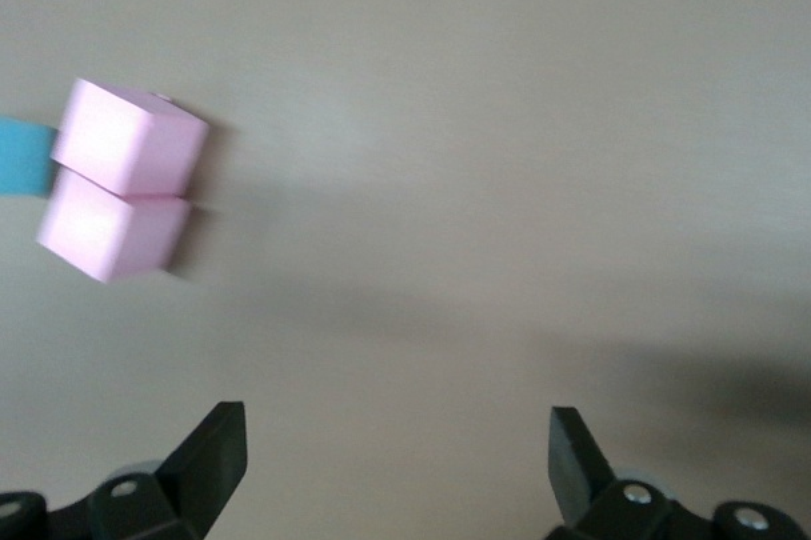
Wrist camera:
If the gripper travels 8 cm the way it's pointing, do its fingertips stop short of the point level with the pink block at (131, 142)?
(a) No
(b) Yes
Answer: b
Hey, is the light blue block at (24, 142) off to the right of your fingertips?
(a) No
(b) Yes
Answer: a
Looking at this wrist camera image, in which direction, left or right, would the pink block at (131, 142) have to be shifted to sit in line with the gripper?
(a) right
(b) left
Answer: a
